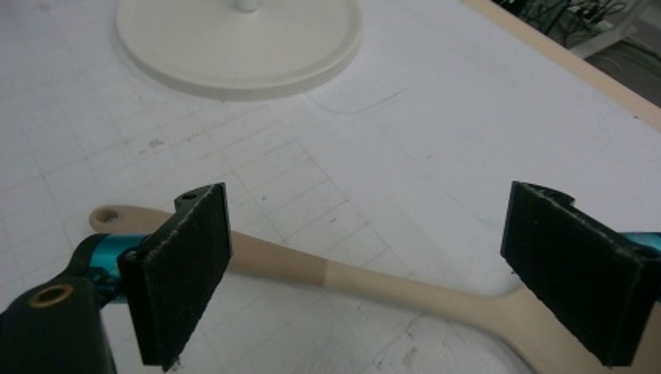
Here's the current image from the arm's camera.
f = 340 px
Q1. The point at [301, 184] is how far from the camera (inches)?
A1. That's 8.5 in.

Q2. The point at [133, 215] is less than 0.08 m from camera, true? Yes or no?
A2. no

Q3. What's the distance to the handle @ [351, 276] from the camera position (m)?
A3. 0.177 m, roughly.

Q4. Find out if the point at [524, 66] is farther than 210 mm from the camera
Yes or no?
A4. yes

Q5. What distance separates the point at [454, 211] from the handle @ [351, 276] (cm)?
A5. ~8.5 cm

